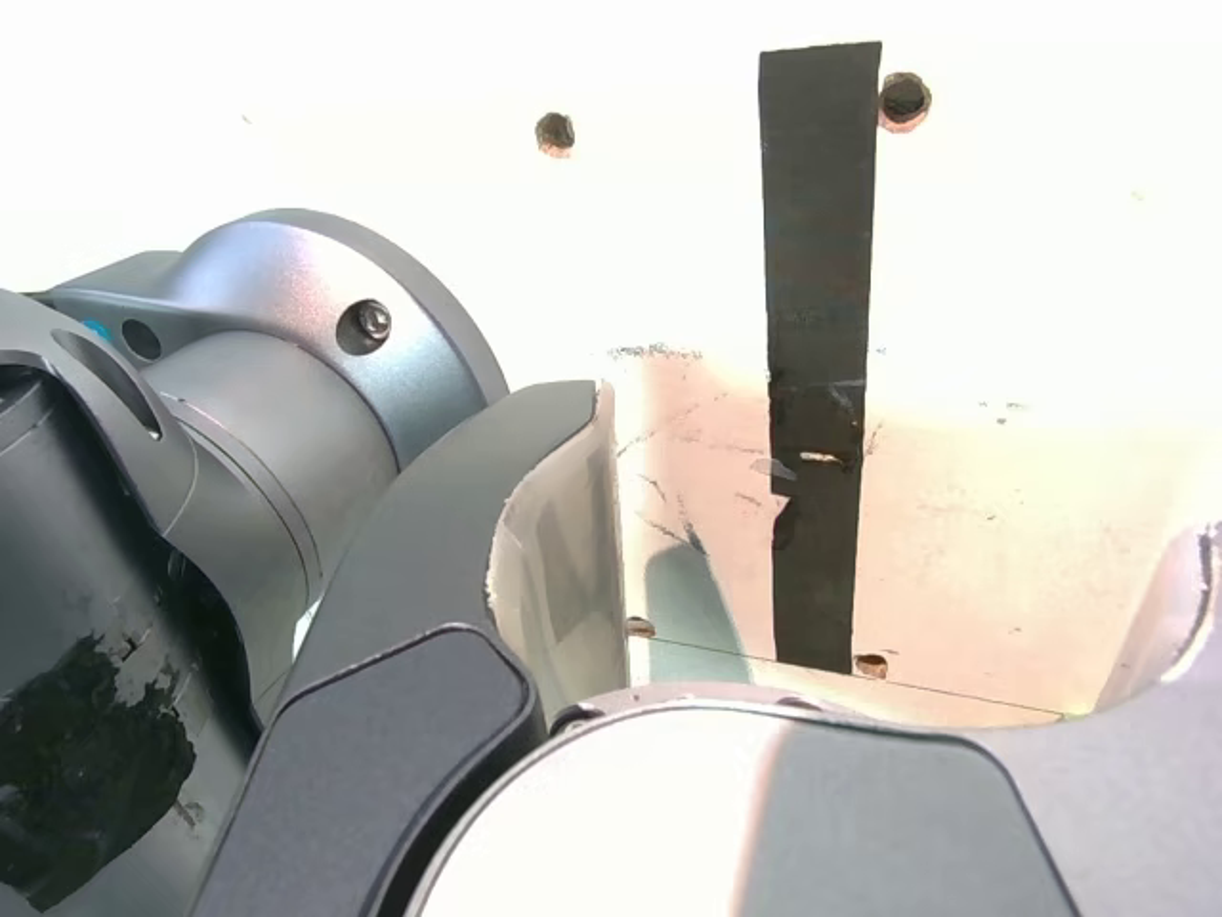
the tape strip, width
1: 4 centimetres
2: 2 centimetres
2
Please tell me the depth of the tape strip as seen from the camera.
1: 9 centimetres
2: 15 centimetres
2
